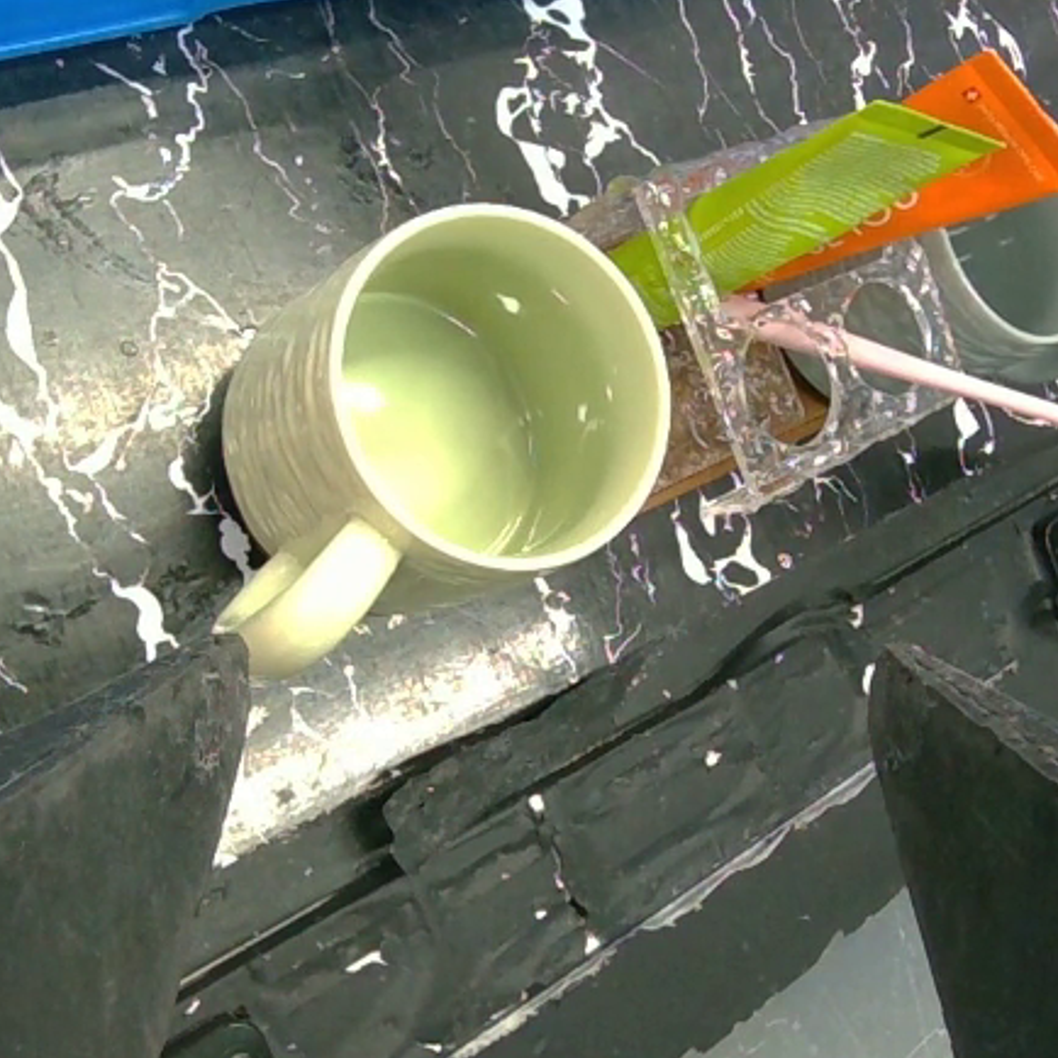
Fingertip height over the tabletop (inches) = 8.1
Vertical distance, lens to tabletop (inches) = 13.3
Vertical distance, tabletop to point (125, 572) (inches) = 0.0
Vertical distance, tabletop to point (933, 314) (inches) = 4.2
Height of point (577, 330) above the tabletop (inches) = 3.7
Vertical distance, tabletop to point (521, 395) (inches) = 2.1
